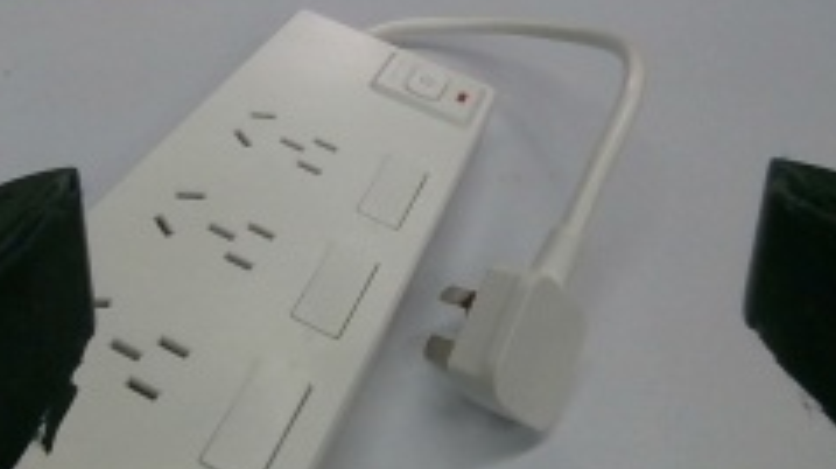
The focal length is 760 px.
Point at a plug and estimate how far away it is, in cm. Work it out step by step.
Location: (512, 355)
Opposite edges: (479, 399), (541, 274)
Size in the image = √((541 − 479)² + (399 − 274)²) = 140 px
Physical size ≈ 3.6 cm
Depth = focal length × physical size / size in the image = 760 × 3.6 / 140 = 19.5 cm
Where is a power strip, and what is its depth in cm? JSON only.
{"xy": [260, 232], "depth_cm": 21.3}
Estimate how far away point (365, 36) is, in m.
0.297
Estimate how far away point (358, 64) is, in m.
0.282
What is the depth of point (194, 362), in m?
0.179
